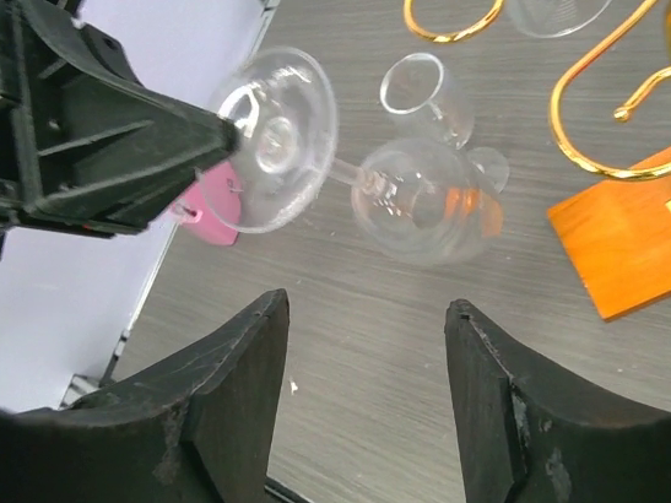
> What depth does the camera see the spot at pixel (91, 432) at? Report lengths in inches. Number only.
1.9
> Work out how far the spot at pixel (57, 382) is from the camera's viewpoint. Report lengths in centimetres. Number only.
82.7
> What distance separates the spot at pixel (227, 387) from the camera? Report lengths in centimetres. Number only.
8.9
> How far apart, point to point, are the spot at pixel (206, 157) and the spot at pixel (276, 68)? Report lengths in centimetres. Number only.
4.5
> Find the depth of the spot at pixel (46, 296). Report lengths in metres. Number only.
0.790
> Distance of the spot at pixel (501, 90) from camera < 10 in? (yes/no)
No.
